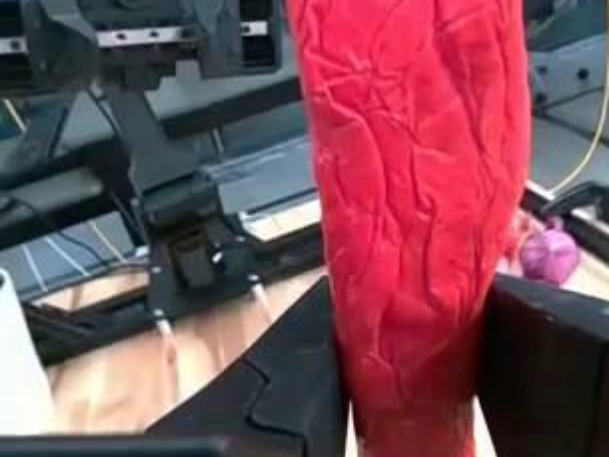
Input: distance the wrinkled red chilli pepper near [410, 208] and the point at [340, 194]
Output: approximately 0.9 centimeters
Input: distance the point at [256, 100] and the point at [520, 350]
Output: approximately 103.7 centimeters
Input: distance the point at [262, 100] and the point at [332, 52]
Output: approximately 103.6 centimeters
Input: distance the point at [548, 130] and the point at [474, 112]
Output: approximately 333.9 centimeters
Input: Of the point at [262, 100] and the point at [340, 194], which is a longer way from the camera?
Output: the point at [262, 100]
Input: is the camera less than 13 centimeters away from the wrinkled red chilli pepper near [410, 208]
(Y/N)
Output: Y
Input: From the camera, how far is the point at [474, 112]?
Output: approximately 7.6 centimeters
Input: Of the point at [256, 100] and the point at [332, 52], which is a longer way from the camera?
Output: the point at [256, 100]
